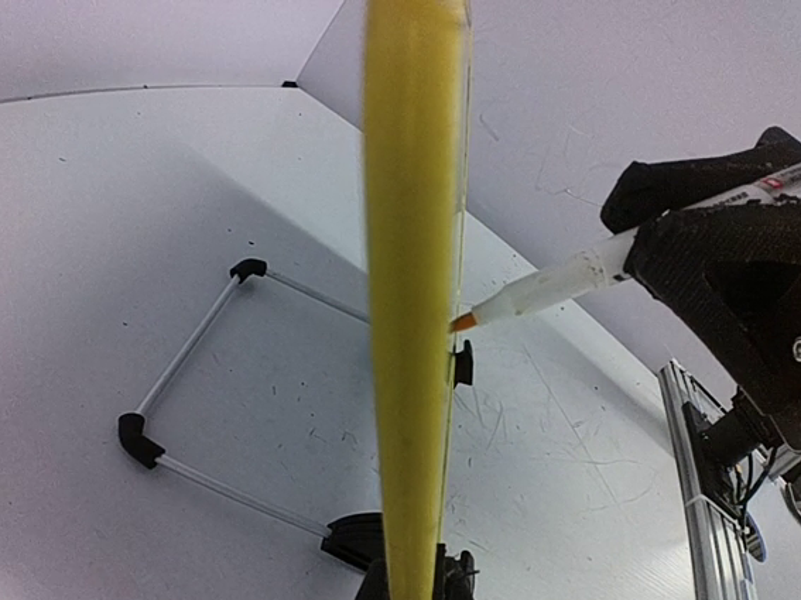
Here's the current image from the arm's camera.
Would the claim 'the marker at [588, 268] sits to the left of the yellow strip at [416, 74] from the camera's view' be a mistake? Yes
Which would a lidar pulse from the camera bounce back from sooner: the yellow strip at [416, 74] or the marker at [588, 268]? The yellow strip
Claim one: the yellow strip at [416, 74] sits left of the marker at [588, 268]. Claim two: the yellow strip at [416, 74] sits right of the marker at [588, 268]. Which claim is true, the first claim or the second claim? The first claim
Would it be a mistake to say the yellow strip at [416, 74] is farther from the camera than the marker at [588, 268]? Yes
